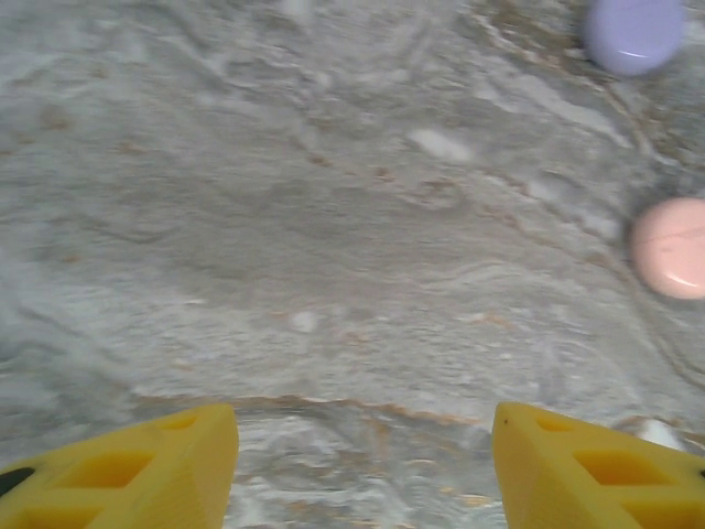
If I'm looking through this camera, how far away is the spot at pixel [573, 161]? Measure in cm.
Approximately 22.6 centimetres
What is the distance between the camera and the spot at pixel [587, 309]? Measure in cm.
Approximately 21.5 centimetres
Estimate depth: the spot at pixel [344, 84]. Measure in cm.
Approximately 23.0 centimetres
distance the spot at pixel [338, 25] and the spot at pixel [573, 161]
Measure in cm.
Approximately 14.6 centimetres
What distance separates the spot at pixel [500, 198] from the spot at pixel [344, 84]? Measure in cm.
Approximately 10.2 centimetres
